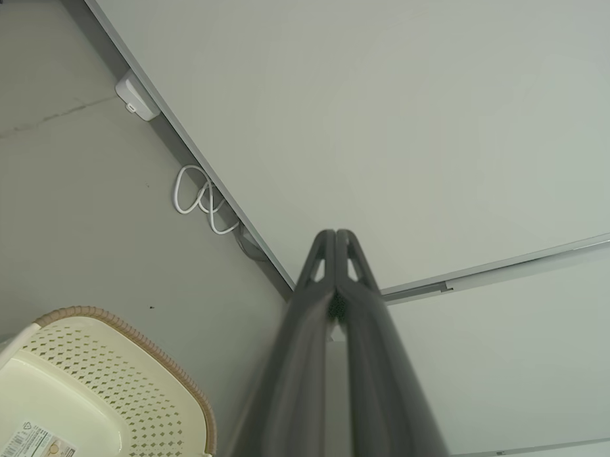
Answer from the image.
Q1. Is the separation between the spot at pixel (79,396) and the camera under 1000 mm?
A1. Yes.

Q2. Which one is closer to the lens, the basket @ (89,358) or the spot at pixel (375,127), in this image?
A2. The basket @ (89,358).

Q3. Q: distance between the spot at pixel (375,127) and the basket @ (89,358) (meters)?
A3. Around 0.602 m.

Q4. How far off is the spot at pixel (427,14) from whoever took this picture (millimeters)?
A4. Around 516 mm.

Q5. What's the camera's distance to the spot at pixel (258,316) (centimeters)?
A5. Around 89.7 cm.

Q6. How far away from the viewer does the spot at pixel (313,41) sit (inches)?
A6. Around 22.7 in.

